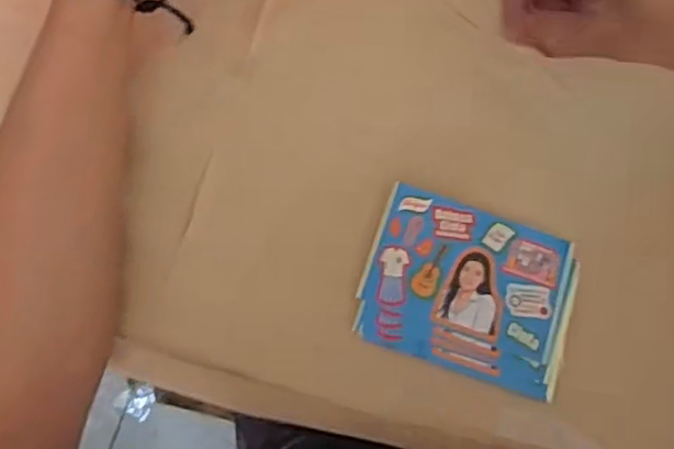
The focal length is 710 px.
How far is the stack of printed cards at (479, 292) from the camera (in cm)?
34.3
